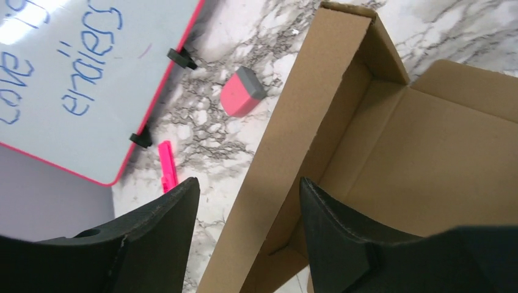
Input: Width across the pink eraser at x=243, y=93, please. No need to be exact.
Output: about 5 centimeters
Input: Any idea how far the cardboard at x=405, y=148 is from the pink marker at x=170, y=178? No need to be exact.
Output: about 32 centimeters
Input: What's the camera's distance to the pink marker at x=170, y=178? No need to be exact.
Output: about 40 centimeters
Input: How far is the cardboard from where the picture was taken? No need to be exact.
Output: about 22 centimeters
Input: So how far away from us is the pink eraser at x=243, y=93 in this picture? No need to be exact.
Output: about 30 centimeters
